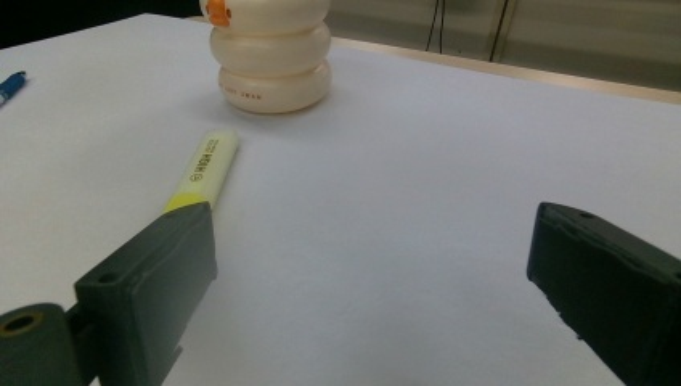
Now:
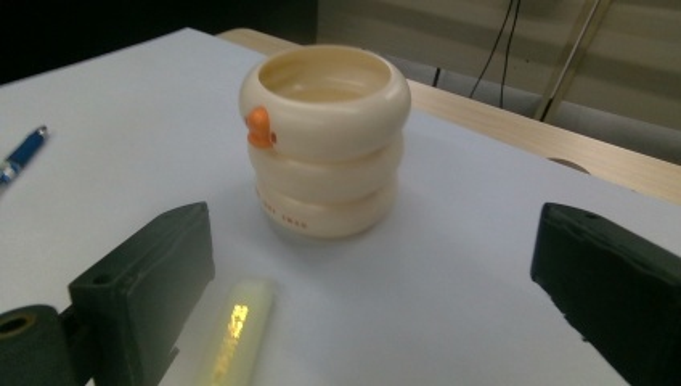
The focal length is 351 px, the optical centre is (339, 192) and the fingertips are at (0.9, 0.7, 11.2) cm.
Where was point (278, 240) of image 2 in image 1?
[239, 118]
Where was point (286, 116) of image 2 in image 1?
out of view
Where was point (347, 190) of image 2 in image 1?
[289, 62]
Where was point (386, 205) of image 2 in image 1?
[322, 87]
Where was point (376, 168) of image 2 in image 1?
[310, 44]
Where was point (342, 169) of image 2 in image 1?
[284, 42]
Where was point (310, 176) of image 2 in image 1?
[259, 48]
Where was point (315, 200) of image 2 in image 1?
[265, 74]
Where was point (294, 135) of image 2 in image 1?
[244, 9]
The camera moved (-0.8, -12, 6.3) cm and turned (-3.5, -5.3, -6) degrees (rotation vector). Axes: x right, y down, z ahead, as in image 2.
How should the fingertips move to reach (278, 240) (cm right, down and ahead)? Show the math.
Match in image 1: (239, 118)
Lens distortion: small
Without the rotation = (239, 118) rotated by (3.5, 5.3, 6) degrees = (281, 89)
Shift in y = 89 - 240 = -151 px
Pixels from centre = 89 - 192 = -103 px
Depth = (focal length × move down - pixels from centre × move ahead) / shift = (351 × (-12) - (-103) × 6.3) / (-151) = (-4212 - (-648.9)) / (-151) = -3563.1 / (-151) = 23.6 cm
Right of the camera = (x - centre x) × depth / focal length = (278 - 339) × 23.6 / 351 = -4.1 cm
Down from the camera = (y - centre y) × depth / focal length = (240 - 192) × 23.6 / 351 = 3.2 cm
Offset = (right, down, depth) - fingertips = (-4.1, 3.2, 23.6) - (0.9, 0.7, 11.2) = (-5.0, 2.5, 12.4) cm
Is that point where the fingertips would close? no
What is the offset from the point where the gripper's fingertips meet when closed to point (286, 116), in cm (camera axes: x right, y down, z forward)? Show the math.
Match in image 1: out of view, so can't triangulate
Depth by eye ≈ 17.6 cm
Right of the camera = (x - centre x) × depth / focal length = (286 - 339) × 17.6 / 351 = -2.7 cm
Down from the camera = (y - centre y) × depth / focal length = (116 - 192) × 17.6 / 351 = -3.8 cm
Offset = (right, down, depth) - fingertips = (-2.7, -3.8, 17.6) - (0.9, 0.7, 11.2) = (-3.6, -4.5, 6.4) cm
Is that point where the fingertips would close? no
